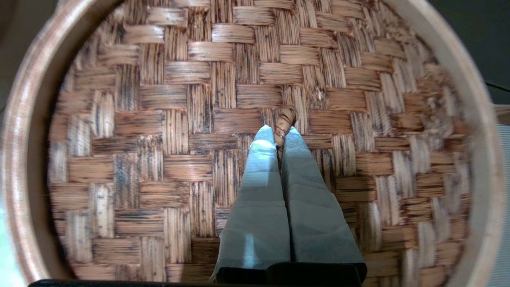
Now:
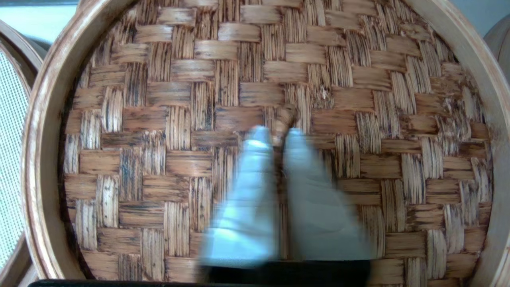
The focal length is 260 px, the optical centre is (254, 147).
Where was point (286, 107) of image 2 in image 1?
moved
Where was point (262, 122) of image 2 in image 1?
moved
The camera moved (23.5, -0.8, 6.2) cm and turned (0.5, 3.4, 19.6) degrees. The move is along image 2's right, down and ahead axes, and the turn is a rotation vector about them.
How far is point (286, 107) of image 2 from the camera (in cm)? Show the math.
In image 1: it moved, so can't triangulate
Estimated depth ≈ 12.7 cm
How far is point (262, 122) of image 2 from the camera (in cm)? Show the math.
In image 1: it moved, so can't triangulate
Estimated depth ≈ 13.3 cm
